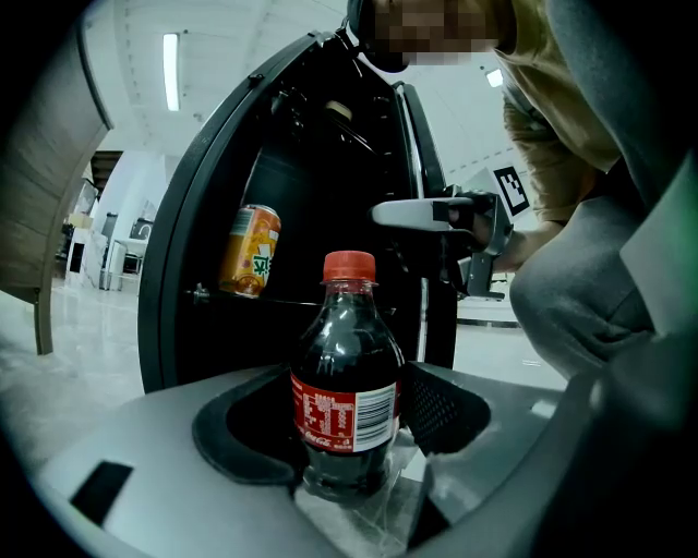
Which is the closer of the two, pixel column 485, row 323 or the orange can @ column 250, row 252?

The orange can @ column 250, row 252.

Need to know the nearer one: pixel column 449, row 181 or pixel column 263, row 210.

Pixel column 263, row 210.

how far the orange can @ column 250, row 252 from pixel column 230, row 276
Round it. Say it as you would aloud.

Four centimetres.

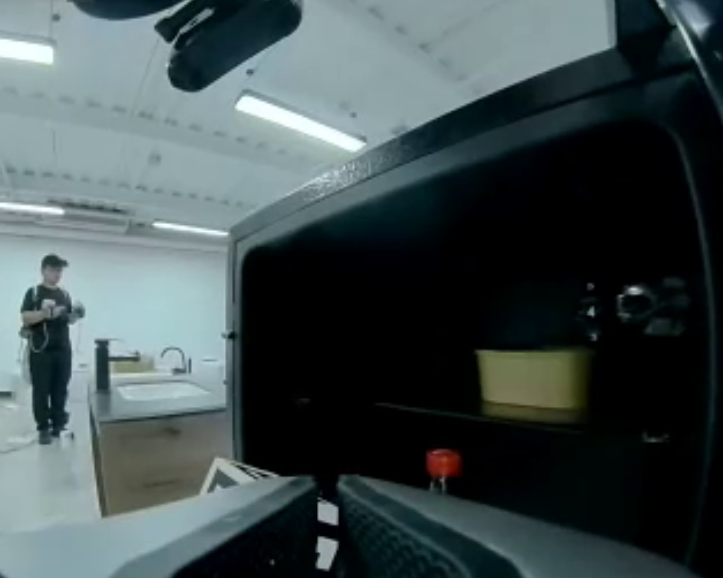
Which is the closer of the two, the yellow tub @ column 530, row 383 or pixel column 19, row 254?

The yellow tub @ column 530, row 383.

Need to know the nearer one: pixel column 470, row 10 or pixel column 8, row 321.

Pixel column 470, row 10.

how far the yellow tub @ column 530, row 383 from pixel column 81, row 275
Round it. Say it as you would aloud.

Five hundred fifty centimetres.

